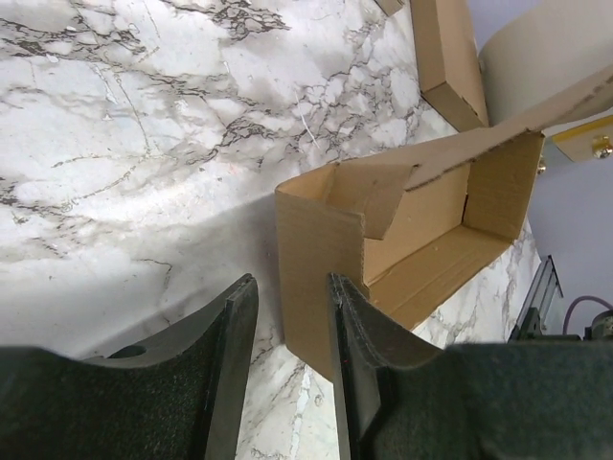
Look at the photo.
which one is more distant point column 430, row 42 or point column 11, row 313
Point column 430, row 42.
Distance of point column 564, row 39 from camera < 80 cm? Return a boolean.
True
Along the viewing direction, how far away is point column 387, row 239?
Approximately 26.4 cm.
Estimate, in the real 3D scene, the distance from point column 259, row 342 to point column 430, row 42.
Approximately 39.4 cm.
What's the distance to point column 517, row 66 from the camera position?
Approximately 48.6 cm.
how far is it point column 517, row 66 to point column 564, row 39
Approximately 5.6 cm.
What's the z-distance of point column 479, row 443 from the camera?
Approximately 2.9 cm.
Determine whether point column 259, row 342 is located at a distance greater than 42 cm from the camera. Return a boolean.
False
